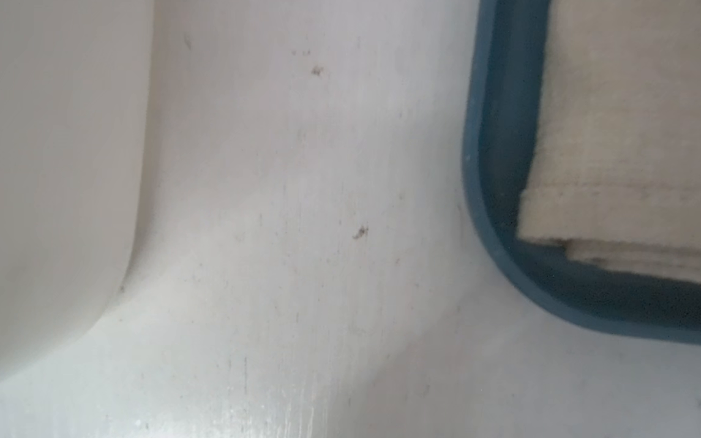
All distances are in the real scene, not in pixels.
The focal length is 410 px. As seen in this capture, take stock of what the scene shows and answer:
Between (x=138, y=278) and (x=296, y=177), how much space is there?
1.93 inches

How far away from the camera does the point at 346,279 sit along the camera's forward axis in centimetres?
10.4

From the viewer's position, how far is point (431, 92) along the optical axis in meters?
0.106

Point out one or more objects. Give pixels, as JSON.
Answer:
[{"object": "box", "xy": [37, 148]}]

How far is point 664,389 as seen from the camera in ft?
0.348

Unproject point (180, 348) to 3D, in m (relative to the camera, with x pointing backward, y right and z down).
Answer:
(-0.102, -0.046, 0.033)

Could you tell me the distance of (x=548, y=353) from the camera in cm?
10.5

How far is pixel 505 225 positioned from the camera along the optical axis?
101mm

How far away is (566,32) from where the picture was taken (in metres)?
0.097

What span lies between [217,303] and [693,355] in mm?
114

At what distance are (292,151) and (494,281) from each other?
5.7cm

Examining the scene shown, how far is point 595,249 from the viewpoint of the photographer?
0.093 m

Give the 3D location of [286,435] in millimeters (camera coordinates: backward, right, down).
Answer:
(-103, -17, 54)

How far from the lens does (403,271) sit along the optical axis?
105mm

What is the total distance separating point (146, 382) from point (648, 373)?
0.125 metres
